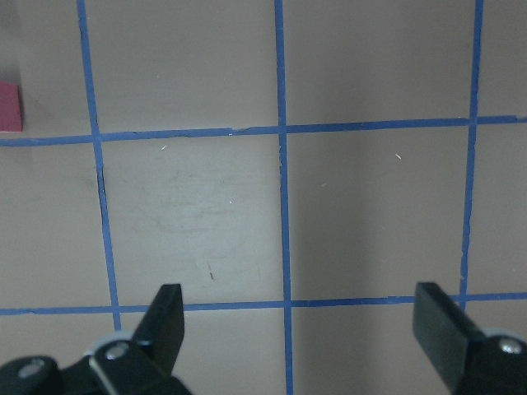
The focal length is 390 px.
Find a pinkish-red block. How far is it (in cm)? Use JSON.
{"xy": [10, 100], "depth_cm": 47.0}
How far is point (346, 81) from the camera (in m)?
0.476
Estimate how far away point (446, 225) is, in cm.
50.6
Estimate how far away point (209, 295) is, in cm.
52.9
